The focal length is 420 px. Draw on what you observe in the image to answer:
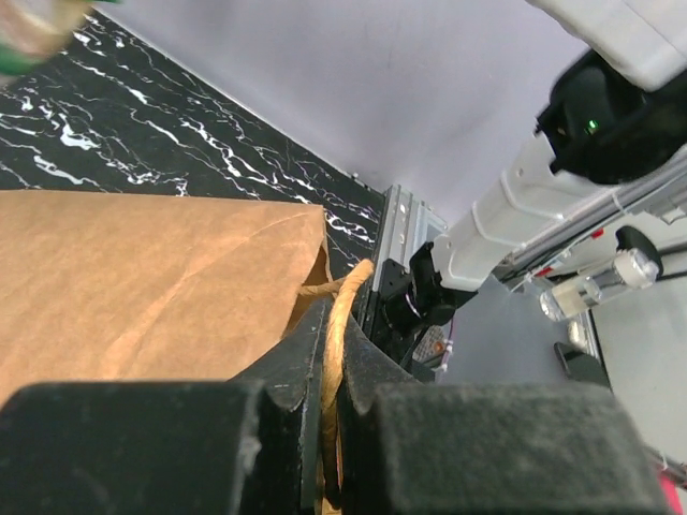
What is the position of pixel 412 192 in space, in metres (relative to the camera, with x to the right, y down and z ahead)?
(0.147, -0.130, 0.805)

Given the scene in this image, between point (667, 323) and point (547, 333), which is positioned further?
point (667, 323)

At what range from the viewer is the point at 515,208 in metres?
0.390

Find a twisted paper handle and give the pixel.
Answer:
(335, 343)

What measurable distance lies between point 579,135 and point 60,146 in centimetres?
51.9

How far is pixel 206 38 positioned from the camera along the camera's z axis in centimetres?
65.5

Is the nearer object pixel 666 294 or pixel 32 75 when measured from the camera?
pixel 32 75

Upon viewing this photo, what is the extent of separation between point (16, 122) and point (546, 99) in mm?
692

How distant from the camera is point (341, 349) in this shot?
0.101 m

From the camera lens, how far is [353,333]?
0.111 meters

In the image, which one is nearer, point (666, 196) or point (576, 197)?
point (576, 197)

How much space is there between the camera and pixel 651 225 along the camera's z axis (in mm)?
2137

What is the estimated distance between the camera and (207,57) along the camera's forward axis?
67.4 centimetres

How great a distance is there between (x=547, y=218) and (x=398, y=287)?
28.3 cm

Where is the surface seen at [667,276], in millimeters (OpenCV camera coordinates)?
(1737, 83, 2176)

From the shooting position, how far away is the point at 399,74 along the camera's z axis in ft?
2.086

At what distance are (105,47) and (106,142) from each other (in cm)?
17.7

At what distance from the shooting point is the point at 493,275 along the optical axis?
837 millimetres
